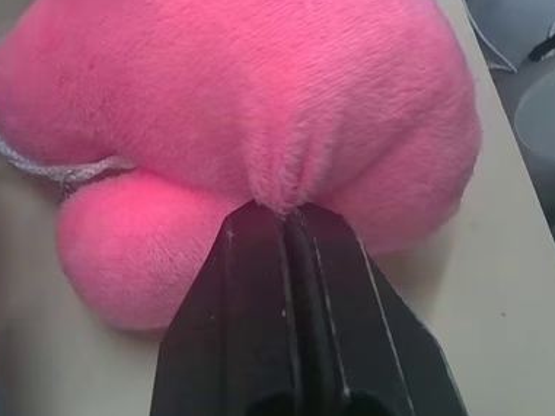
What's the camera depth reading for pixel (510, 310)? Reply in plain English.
From the viewpoint of this photo, pixel (510, 310) is 16.6 cm away.
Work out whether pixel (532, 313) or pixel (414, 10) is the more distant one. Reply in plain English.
Of pixel (532, 313) and pixel (414, 10), the one farther from the camera is pixel (532, 313).
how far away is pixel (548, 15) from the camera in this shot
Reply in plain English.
Looking through the camera, pixel (548, 15) is about 109.7 cm away.
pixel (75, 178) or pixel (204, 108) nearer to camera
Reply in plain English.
Out of pixel (75, 178) and pixel (204, 108), closest to the camera is pixel (204, 108).
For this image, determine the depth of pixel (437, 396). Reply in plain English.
The distance from the camera to pixel (437, 396) is 6.0 cm.
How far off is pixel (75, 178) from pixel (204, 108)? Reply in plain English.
Pixel (75, 178) lies at a distance from pixel (204, 108) of about 5.4 cm.
